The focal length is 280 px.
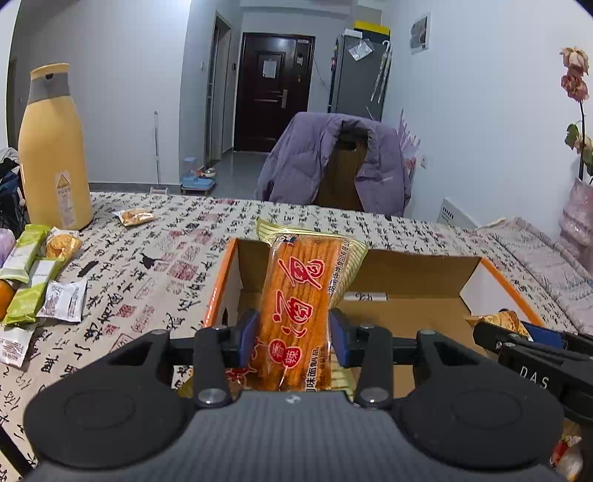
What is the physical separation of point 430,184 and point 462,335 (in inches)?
60.39

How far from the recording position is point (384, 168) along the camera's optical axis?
3.399 feet

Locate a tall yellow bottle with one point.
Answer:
(52, 148)

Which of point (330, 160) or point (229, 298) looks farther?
point (330, 160)

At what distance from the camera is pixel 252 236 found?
439 mm

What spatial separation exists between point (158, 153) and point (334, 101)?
1842 mm

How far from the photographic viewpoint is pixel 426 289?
0.333m

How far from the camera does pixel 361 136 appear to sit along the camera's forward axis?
1007mm

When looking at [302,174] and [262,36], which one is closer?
[302,174]

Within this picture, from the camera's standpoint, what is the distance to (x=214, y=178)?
2696 mm

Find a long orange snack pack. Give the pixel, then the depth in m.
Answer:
(297,308), 0.161 m

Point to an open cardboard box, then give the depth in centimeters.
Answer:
(415,282), 32.6 centimeters

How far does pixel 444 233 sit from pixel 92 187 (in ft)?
10.637

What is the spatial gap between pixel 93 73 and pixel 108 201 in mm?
2683

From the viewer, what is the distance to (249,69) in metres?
3.752

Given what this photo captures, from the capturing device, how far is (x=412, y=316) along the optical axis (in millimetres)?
308

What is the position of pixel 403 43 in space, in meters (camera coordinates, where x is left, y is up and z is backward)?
(-0.995, 1.866, -1.882)

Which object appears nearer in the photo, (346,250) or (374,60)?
(346,250)

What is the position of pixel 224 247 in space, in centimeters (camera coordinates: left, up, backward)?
(10.3, -0.1, -40.1)

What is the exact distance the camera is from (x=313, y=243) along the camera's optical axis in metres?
0.197
